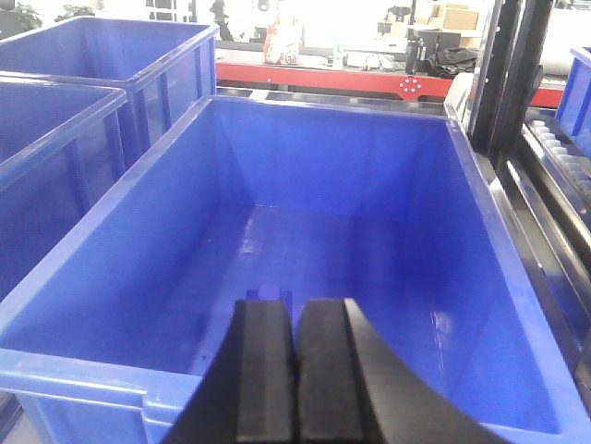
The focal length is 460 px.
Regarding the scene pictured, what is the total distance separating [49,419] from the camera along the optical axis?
0.274 m

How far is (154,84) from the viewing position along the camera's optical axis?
0.747m

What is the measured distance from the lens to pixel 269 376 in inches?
3.25

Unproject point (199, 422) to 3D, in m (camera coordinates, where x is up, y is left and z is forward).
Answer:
(-0.034, 0.015, 0.072)

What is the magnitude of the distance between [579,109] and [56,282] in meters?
0.955

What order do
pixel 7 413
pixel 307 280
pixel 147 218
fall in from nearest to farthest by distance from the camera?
pixel 7 413 < pixel 147 218 < pixel 307 280

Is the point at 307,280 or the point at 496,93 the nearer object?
the point at 307,280

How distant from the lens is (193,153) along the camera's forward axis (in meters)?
0.572

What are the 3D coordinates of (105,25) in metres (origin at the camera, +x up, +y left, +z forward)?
(0.407, 0.425, 1.032)

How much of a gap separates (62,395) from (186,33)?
902 millimetres

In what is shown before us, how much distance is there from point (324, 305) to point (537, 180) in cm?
82.5

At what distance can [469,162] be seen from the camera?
49.9 cm

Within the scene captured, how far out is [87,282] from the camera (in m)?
0.359

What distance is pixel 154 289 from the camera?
0.486 metres

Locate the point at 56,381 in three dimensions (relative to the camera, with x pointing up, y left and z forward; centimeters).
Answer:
(-9.3, 12.7, 24.5)

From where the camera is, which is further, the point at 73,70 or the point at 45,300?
the point at 73,70

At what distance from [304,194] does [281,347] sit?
597mm

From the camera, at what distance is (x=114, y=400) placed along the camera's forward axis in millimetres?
251

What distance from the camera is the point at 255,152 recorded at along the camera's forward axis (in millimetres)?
666

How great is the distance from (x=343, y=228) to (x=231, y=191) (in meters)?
0.179

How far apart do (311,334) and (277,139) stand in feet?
1.870

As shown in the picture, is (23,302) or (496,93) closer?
(23,302)

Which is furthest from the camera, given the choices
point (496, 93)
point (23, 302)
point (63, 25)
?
point (63, 25)
